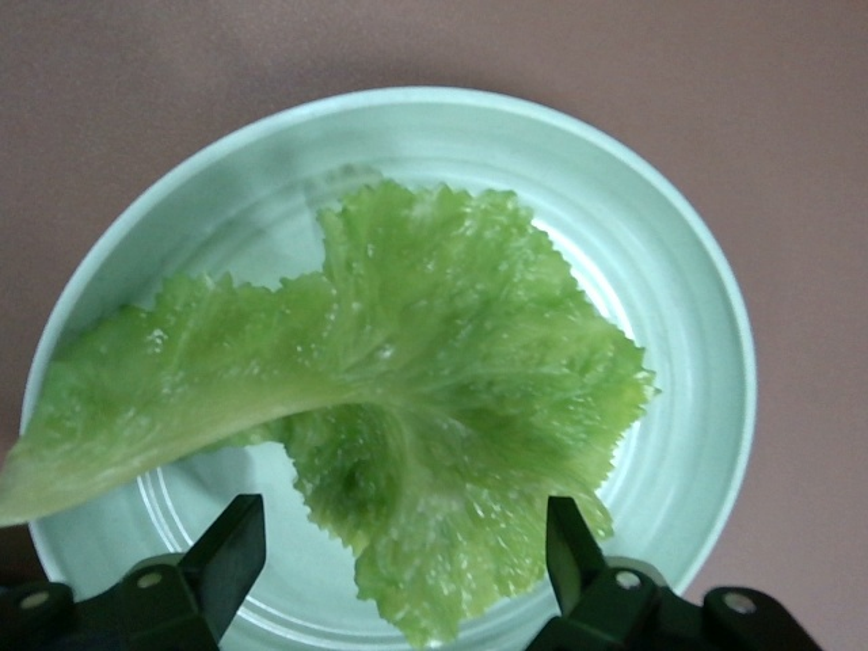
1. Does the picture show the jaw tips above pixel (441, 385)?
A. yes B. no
B
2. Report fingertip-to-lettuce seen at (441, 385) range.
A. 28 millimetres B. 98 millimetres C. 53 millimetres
C
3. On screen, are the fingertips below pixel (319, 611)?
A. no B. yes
A
